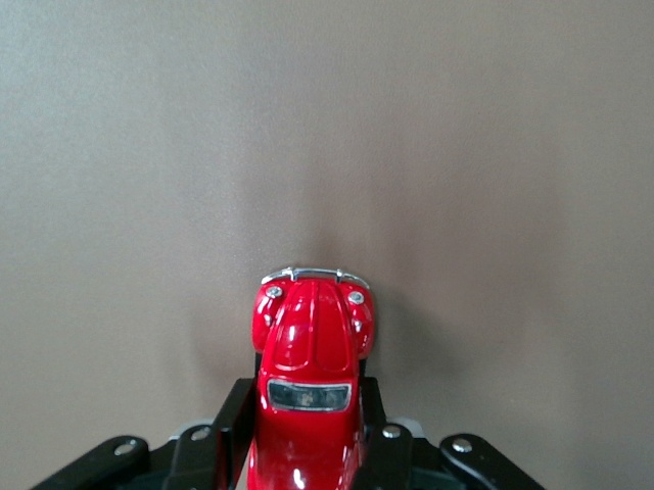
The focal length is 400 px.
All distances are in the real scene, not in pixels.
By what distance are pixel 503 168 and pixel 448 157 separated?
2.3cm

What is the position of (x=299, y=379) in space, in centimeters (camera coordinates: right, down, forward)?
(-1.0, 4.4, 13.3)

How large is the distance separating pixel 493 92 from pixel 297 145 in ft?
0.258

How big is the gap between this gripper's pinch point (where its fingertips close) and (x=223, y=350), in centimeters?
4.0

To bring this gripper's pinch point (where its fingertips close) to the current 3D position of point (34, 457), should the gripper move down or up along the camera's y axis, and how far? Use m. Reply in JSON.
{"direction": "down", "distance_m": 0.029}

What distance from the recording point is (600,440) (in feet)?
0.580

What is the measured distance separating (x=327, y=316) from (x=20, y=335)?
0.433ft

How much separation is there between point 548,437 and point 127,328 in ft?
0.625

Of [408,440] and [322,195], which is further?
[322,195]

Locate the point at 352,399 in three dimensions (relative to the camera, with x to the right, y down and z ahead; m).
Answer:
(0.008, 0.052, 0.136)

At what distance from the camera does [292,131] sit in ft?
0.506

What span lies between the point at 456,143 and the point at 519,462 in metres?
0.145

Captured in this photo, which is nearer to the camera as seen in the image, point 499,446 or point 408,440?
point 408,440

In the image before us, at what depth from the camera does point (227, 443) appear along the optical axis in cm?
12.1

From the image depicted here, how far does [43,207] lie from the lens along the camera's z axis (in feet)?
0.518

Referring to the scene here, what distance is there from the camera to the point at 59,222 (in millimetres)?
159

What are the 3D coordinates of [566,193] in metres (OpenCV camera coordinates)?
(0.096, -0.023, 0.160)

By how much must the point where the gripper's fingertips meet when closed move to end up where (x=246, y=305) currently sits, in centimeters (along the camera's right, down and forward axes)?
(-2.4, -3.9, 0.1)

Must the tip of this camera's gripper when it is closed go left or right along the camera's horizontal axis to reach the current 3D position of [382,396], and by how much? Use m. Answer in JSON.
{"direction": "right", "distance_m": 0.033}

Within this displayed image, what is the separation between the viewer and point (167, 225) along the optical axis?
159mm

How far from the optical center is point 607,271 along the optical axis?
0.541 ft

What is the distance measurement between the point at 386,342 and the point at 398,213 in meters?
0.055

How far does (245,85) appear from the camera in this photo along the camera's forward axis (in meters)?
0.151

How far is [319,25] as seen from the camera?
148mm

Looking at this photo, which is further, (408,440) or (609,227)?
(609,227)
